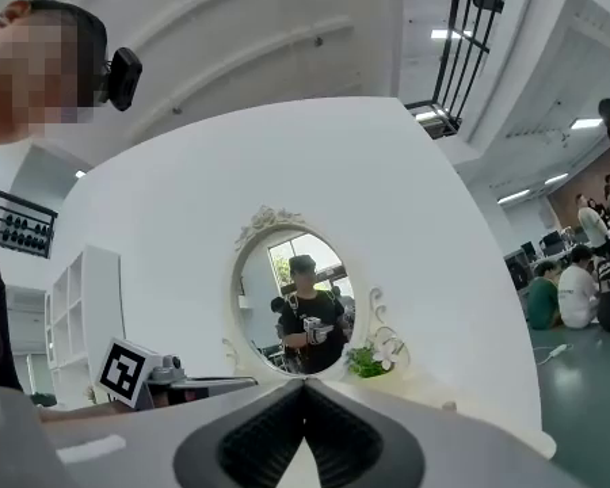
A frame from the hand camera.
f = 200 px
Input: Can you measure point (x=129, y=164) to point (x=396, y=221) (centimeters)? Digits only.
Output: 196.6
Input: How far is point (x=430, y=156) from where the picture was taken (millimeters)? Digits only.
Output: 794
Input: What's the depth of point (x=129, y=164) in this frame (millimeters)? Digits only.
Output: 1359
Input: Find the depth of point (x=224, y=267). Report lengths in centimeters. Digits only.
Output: 82.4
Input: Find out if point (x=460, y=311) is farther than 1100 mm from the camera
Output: No.
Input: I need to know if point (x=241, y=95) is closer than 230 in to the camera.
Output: Yes.
